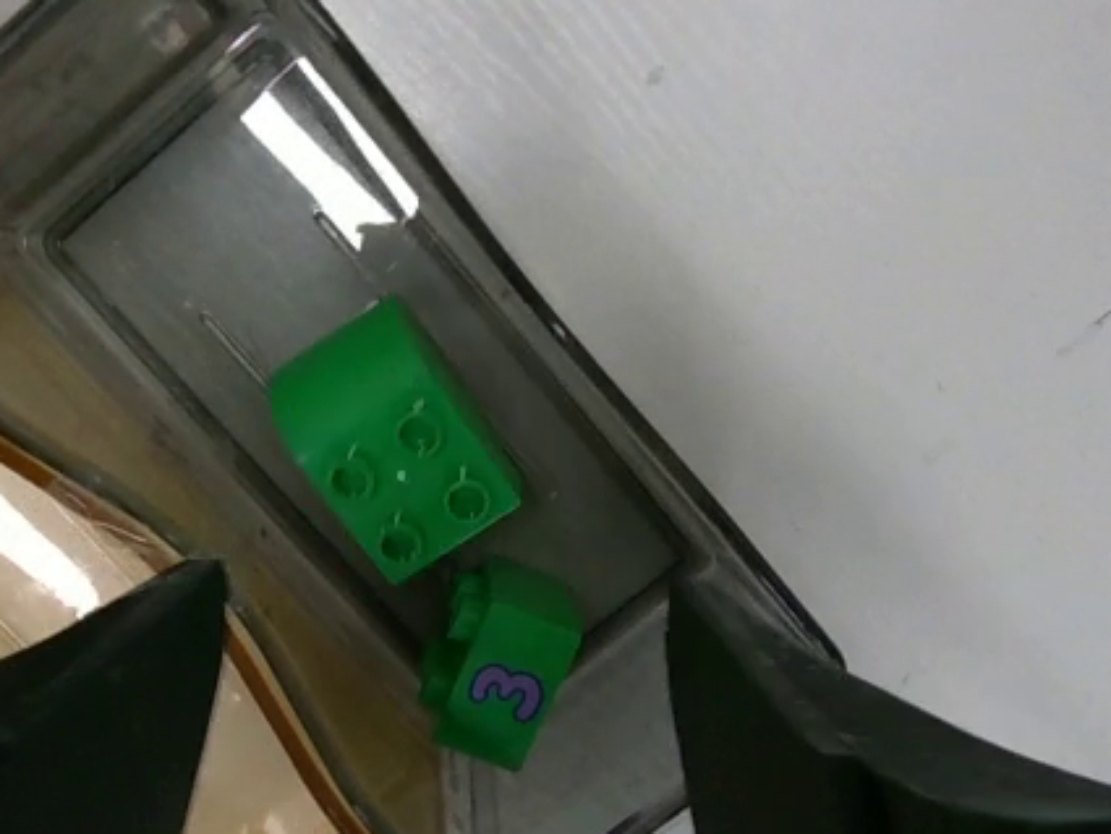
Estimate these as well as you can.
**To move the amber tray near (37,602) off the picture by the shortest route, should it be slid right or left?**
left

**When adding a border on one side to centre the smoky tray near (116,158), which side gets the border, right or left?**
left

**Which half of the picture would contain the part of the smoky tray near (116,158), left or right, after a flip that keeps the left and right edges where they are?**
left

